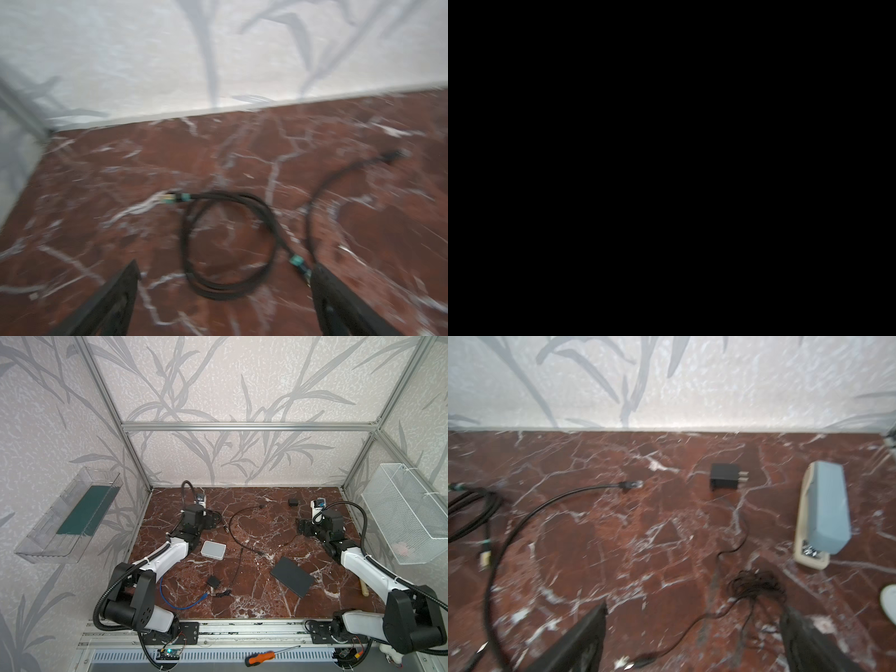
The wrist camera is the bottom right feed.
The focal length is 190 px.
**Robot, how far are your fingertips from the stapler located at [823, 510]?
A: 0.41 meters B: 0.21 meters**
B: 0.21 meters

